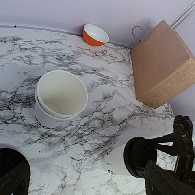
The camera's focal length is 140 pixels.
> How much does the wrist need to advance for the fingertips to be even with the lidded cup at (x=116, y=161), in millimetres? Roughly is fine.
approximately 124 millimeters
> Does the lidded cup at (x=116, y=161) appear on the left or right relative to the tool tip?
right
